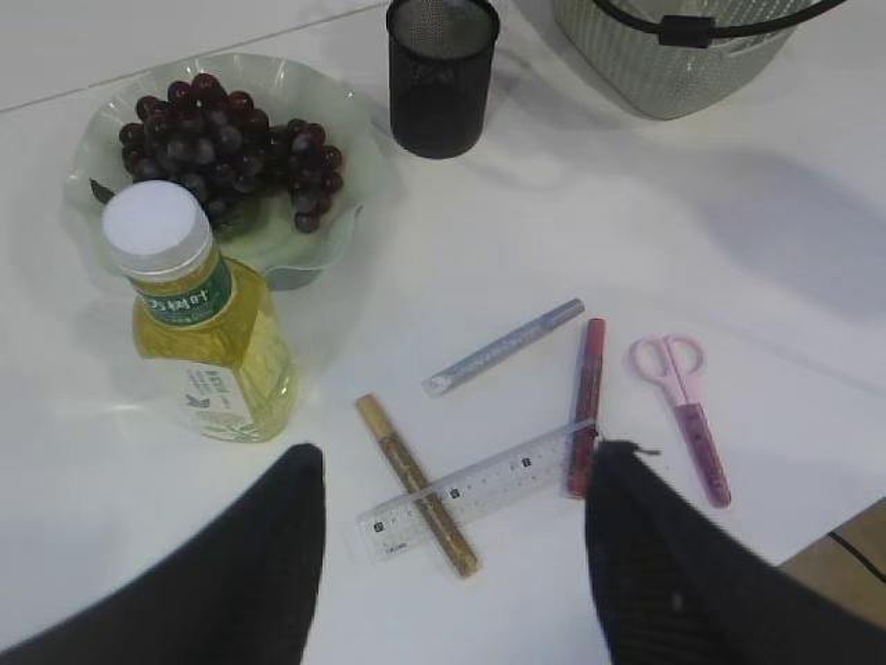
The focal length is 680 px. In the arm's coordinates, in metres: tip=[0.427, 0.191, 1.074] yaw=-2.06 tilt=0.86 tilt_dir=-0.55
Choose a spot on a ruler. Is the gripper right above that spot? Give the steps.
Ruler: pixel (478, 488)
Where the gripper would land: (412, 616)
Gap right in the image ≈ 0.040 m
Gap up in the image ≈ 0.074 m
Image right, in the arm's axes = (cos(yaw), sin(yaw)) = (cos(-2.06), sin(-2.06)) = (-0.470, -0.883)
Image up, in the arm's axes = (-sin(yaw), cos(yaw)) = (0.883, -0.470)
Move = gap right · image right + gap up · image up = 0.040 · (-0.470, -0.883) + 0.074 · (0.883, -0.470) = (0.047, -0.070) m
Target = tip + move = (0.427, 0.191) + (0.047, -0.070) = (0.474, 0.121) m
Distance to move = √(0.047² + (-0.070)²) = 0.084 m
Lined up (within 0.02 m)? 0.084 ≥ 0.02, so no
